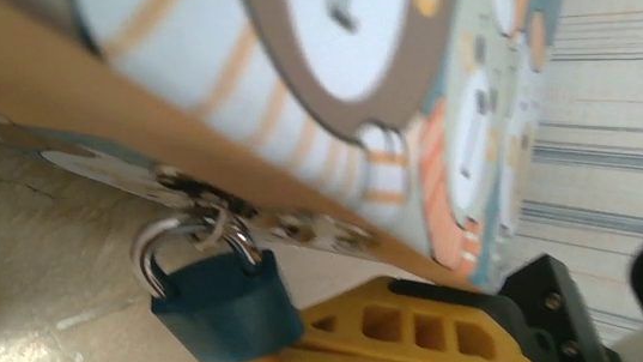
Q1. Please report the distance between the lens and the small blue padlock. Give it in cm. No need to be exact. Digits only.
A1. 8

